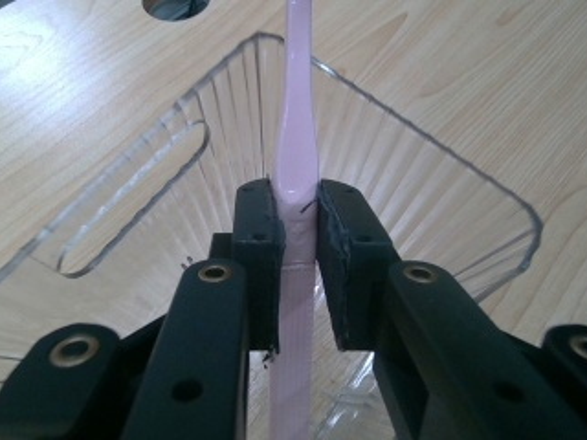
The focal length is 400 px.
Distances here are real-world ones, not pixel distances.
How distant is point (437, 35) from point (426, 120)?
73 mm

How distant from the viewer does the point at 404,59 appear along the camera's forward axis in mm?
263

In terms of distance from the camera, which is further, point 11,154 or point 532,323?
point 11,154

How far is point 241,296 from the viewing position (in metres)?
0.070

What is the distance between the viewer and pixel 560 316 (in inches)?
7.81

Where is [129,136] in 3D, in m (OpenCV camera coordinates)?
(-0.097, -0.049, 0.229)

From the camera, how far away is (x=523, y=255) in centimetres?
21.0

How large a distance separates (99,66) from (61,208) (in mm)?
102

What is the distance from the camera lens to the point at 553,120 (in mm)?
248

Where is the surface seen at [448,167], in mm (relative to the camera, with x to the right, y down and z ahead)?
(87, -30, 230)

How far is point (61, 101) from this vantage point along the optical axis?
23.8 centimetres

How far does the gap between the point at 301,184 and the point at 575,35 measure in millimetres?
275

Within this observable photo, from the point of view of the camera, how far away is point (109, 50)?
25.7 cm

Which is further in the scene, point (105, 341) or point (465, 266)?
point (465, 266)

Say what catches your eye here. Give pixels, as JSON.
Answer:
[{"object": "clear ribbed plastic cup", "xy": [431, 145]}, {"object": "pink toothbrush", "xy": [296, 110]}]

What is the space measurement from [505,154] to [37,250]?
0.262 m

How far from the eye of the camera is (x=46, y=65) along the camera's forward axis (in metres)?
0.249

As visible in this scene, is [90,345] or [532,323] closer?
[90,345]
